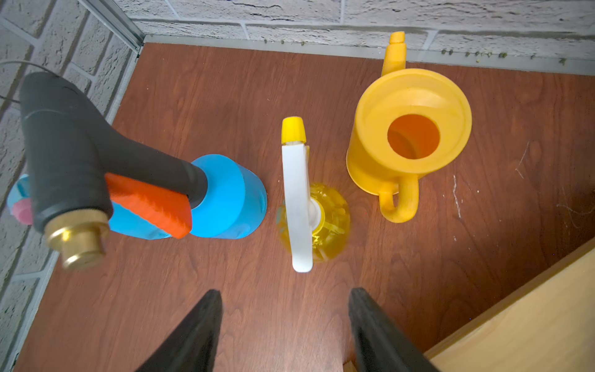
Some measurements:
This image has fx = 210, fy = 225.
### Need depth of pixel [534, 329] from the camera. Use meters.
0.177 meters

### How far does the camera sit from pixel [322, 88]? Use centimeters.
35.2 centimeters

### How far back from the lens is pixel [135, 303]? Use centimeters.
33.2 centimeters

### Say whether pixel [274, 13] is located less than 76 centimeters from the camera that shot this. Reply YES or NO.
YES

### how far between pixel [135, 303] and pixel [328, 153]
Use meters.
0.378 meters

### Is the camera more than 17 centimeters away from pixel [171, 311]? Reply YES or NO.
YES

